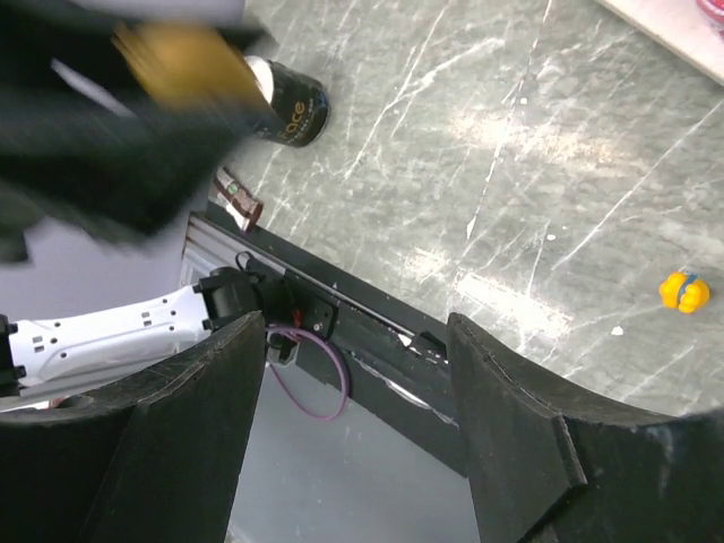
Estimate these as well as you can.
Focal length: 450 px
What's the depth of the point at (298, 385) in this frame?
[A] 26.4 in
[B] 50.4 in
A
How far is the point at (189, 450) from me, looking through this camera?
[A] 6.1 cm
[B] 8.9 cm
B
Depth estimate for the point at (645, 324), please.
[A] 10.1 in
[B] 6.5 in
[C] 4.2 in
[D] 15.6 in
D
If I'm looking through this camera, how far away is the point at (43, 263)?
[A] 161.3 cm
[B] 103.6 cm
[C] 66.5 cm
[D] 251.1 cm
C
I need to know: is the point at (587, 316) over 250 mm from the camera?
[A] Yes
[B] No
A
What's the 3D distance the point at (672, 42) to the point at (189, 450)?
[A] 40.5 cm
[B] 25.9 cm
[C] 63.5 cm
A
